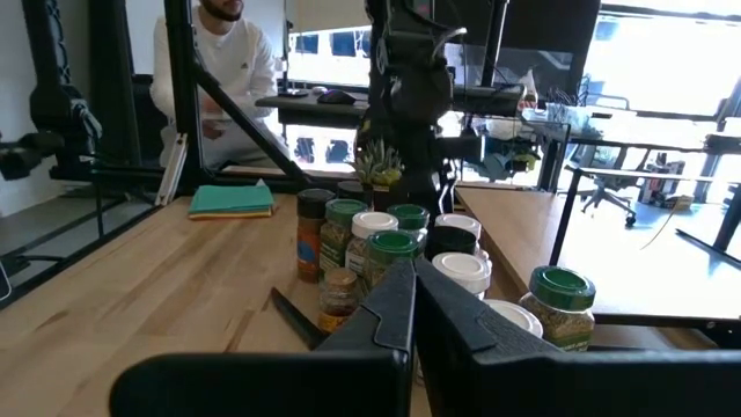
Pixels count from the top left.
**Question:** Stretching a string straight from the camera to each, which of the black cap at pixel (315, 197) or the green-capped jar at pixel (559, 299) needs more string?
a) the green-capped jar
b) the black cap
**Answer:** b

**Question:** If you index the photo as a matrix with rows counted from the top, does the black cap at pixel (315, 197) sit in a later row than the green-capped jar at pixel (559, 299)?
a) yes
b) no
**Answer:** b

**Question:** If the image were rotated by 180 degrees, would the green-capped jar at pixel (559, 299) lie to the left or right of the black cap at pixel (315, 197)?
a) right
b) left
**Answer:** b

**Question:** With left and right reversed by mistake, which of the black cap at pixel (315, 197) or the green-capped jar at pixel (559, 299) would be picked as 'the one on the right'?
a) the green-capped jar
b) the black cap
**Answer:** b

